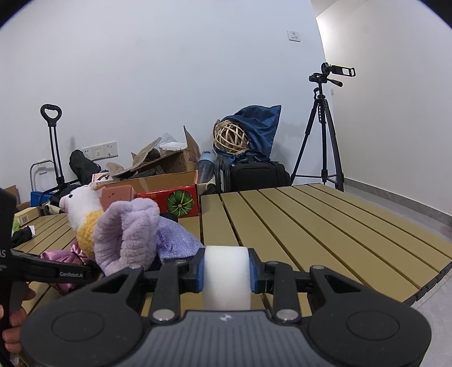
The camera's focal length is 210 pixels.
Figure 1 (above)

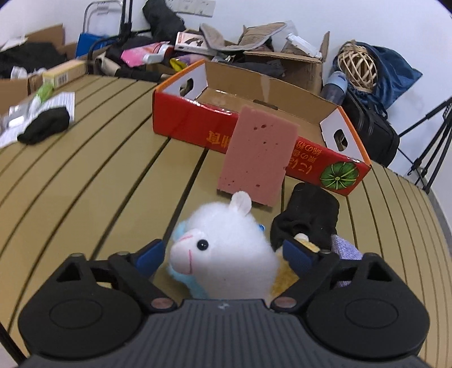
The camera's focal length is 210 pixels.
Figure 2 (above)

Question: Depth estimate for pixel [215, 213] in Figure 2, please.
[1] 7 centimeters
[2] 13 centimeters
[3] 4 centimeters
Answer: 2

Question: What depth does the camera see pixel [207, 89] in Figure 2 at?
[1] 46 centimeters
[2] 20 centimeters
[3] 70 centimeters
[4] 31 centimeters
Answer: 1

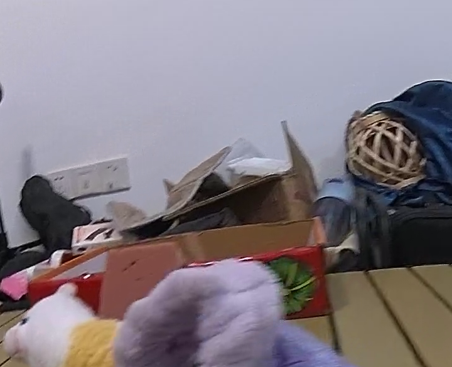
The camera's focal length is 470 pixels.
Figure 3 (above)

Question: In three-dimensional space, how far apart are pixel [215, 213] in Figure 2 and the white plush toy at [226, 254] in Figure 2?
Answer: 3 centimeters

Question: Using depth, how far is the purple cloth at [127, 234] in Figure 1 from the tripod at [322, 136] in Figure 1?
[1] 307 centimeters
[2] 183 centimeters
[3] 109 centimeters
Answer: 3

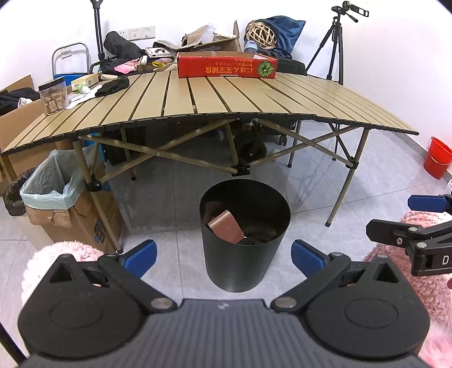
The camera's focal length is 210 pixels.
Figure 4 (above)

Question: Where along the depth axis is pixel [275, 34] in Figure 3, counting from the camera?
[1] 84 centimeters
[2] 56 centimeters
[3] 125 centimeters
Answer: 3

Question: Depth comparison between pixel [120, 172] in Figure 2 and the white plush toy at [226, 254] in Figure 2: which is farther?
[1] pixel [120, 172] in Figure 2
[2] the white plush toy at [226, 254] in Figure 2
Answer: 1

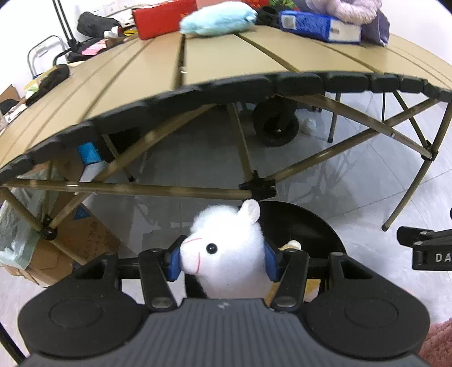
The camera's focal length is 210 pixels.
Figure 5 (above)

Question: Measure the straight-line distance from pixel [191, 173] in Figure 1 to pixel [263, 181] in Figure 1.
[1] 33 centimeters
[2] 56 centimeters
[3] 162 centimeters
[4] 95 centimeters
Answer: 1

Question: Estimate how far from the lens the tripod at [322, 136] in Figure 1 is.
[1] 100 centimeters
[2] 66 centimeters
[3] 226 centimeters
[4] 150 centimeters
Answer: 1

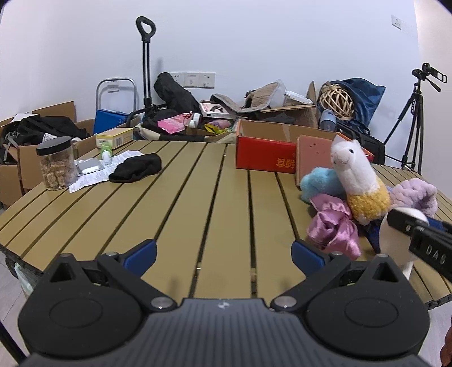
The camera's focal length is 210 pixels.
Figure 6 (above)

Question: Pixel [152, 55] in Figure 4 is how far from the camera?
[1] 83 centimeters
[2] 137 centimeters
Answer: 1

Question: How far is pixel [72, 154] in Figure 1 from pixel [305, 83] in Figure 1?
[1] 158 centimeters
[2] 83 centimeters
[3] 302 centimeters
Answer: 1

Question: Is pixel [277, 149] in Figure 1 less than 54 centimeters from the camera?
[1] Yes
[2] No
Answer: 2

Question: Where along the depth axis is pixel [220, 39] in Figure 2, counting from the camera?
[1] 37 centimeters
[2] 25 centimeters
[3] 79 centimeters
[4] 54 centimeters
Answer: 4

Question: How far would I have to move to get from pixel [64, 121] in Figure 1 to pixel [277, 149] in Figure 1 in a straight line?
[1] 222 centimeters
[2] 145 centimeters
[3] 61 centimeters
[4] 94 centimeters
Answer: 2

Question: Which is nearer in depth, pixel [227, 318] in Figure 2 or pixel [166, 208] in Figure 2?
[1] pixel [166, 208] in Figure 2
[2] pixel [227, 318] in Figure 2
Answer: 2

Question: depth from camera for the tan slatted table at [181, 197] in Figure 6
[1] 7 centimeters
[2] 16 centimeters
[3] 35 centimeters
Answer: 3

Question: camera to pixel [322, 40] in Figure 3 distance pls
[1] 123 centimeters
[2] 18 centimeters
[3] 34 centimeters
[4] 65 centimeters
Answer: 1

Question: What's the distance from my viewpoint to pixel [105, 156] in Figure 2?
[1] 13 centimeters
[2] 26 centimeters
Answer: 2

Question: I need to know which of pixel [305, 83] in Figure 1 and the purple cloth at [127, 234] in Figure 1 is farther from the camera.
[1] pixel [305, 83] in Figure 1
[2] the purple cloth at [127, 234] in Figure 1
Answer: 1

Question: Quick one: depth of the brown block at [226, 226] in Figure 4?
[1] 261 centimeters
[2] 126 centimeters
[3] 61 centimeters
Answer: 3

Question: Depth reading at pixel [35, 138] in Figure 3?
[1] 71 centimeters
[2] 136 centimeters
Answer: 2

